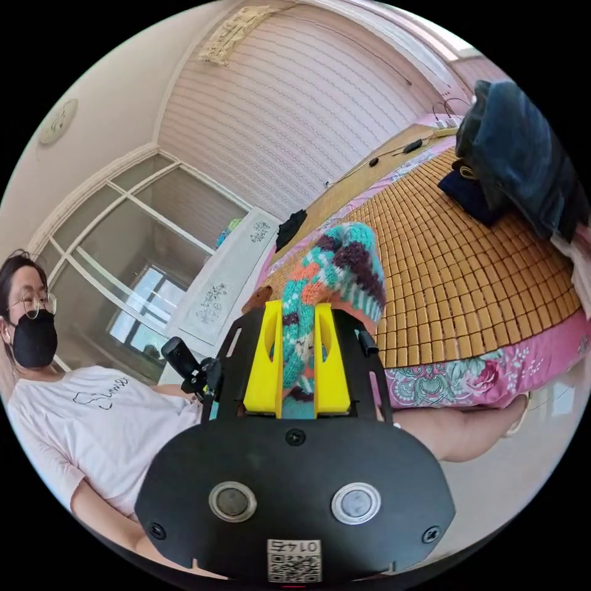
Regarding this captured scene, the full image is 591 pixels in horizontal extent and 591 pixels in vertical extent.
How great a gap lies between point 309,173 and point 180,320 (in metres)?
1.979

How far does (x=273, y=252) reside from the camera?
6.121 feet

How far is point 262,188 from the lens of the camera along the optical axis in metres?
1.865

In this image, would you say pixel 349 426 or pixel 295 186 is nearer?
pixel 349 426

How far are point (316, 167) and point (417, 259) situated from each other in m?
1.798

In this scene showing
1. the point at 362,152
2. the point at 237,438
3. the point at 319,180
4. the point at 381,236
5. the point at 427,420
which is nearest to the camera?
the point at 237,438

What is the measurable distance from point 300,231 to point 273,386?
63.41 inches

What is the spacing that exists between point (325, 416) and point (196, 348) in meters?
1.507

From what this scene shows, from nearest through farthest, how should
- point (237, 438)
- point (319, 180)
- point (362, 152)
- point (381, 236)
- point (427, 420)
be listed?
1. point (237, 438)
2. point (427, 420)
3. point (381, 236)
4. point (362, 152)
5. point (319, 180)

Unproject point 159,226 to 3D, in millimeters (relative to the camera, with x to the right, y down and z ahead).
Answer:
(-1501, -812, 1431)

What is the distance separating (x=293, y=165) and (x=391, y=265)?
184.4 cm

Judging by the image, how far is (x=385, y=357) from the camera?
325 mm

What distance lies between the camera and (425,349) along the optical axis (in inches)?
10.33

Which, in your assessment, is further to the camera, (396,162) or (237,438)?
(396,162)

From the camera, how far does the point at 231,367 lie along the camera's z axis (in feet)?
0.237

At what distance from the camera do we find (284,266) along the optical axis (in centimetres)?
129.7

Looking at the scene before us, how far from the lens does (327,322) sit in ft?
0.311

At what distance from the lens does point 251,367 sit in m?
0.072

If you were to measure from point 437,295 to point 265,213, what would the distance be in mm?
2244

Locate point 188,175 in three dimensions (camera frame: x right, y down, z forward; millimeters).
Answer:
(-1473, -1704, 1702)

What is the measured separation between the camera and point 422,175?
1.597ft

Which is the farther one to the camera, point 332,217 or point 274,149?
point 274,149

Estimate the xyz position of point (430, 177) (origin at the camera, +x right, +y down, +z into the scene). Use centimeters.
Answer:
(52.3, -48.0, 44.1)
